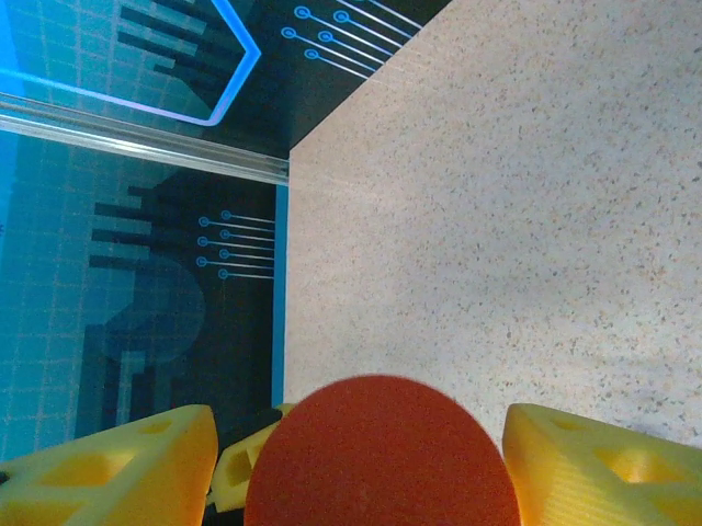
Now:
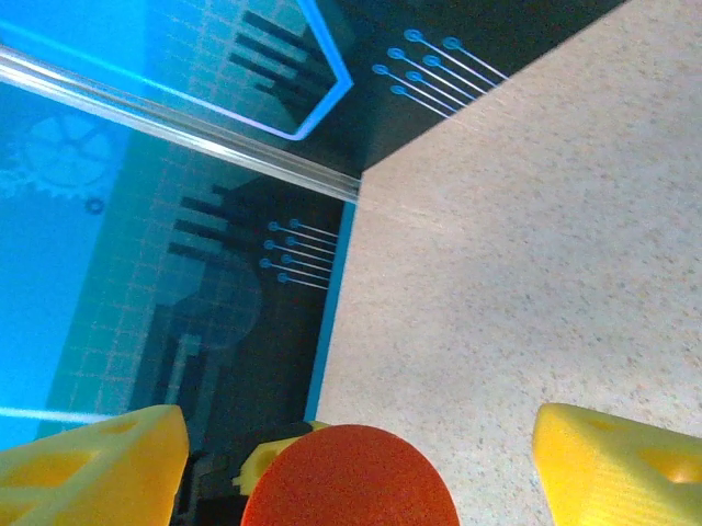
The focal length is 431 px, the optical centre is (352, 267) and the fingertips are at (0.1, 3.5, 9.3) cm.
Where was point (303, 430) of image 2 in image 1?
[272, 417]
